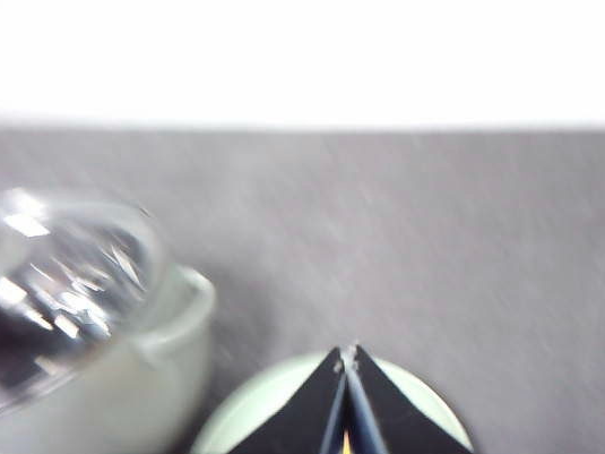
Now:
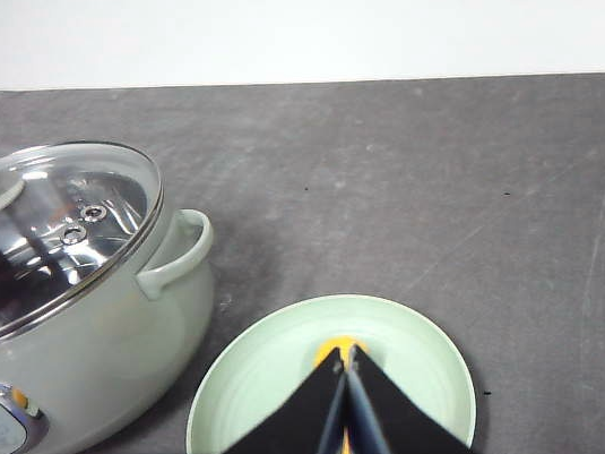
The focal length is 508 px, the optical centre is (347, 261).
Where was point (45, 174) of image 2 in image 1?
[45, 230]
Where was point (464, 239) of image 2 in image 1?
[462, 298]
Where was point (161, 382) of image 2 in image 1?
[158, 448]
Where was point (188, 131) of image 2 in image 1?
[189, 176]
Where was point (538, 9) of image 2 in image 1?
[534, 68]
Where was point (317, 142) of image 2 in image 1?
[317, 190]
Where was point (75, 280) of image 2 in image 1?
[74, 336]
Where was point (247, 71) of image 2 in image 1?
[249, 116]
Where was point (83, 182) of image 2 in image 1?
[86, 239]
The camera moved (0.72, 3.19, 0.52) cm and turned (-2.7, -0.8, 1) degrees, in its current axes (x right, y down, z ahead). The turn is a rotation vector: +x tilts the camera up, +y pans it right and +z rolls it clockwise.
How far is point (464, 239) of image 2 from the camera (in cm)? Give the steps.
Same point in image 1: (462, 298)
Lens distortion: small
Corrected for the turn = (462, 298) rotated by (2.7, 0.8, -1) degrees = (470, 272)
Shift in y = 272 - 239 = 33 px
Pixels from centre = 272 - 261 = 11 px
Depth = (focal length × move down - pixels from centre × move ahead) / shift = (508 × 3.19 - 11 × 0.52) / 33 = (1620.52 - 5.72) / 33 = 1614.8 / 33 = 48.9 cm
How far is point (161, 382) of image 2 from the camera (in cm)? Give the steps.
Same point in image 1: (158, 448)
Lens distortion: small
Corrected for the turn = (158, 448) rotated by (2.7, 0.8, -1) degrees = (172, 424)
Shift in y = 424 - 382 = 42 px
Pixels from centre = 424 - 261 = 163 px
Depth = (focal length × move down - pixels from centre × move ahead) / shift = (508 × 3.19 - 163 × 0.52) / 42 = (1620.52 - 84.76) / 42 = 1535.76 / 42 = 36.6 cm
